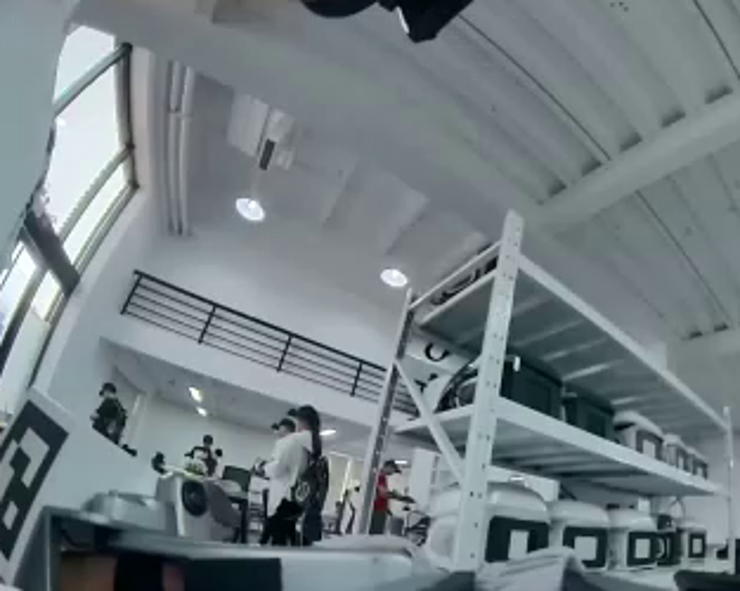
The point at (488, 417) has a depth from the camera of 69 centimetres.
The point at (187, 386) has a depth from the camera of 748 centimetres.
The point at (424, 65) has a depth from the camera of 160 centimetres.
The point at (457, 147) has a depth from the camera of 185 centimetres.
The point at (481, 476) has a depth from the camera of 63 centimetres.
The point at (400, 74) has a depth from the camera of 168 centimetres.
